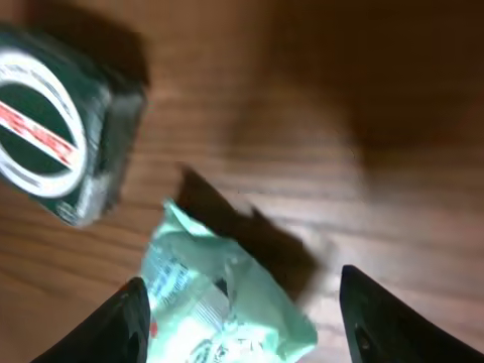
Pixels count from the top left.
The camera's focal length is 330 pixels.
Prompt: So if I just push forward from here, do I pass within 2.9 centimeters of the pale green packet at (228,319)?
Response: Yes.

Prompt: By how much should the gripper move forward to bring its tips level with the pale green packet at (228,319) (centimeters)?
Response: 0.9 centimeters in the pointing direction.

